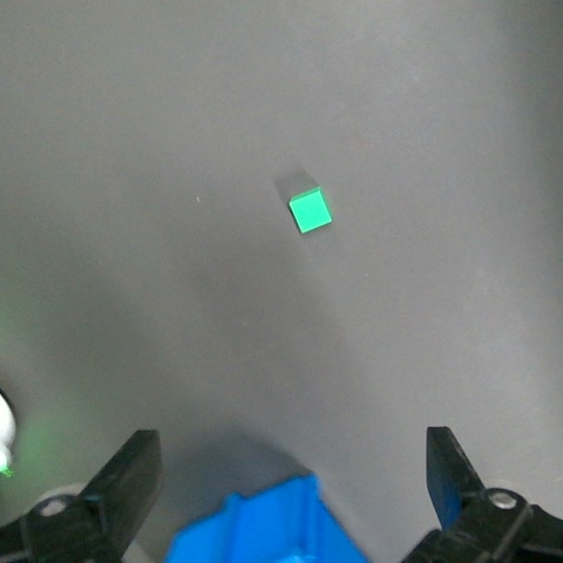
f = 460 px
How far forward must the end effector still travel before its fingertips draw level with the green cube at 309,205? Approximately 35.4 centimeters
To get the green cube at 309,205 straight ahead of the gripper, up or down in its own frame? Up
